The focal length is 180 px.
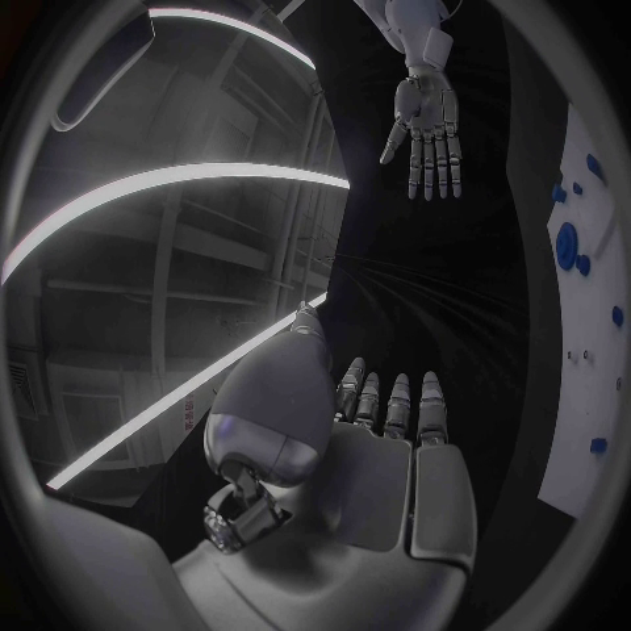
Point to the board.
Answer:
[585, 396]

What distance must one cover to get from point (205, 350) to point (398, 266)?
2409mm

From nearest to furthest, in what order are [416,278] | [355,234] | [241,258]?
1. [416,278]
2. [355,234]
3. [241,258]

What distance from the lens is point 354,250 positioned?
4.451 ft

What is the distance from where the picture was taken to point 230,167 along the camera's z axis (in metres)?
1.123

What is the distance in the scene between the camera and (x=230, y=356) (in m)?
1.443

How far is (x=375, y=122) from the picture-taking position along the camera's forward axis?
0.890 meters

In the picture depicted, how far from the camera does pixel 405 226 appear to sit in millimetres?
1058

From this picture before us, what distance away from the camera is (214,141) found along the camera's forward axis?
152.2 cm

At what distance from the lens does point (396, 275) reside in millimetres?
1080

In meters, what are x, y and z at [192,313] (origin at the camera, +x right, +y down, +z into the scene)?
(-1.602, -0.024, 1.945)

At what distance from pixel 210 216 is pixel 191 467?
197.4 cm

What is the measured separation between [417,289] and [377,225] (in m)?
0.508

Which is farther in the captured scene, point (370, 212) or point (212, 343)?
point (212, 343)

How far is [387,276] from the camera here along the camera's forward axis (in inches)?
44.03

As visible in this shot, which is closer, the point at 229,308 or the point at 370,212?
the point at 370,212

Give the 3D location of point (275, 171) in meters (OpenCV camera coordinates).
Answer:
(-0.397, -1.059, 1.413)

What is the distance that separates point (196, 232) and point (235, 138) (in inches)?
43.60
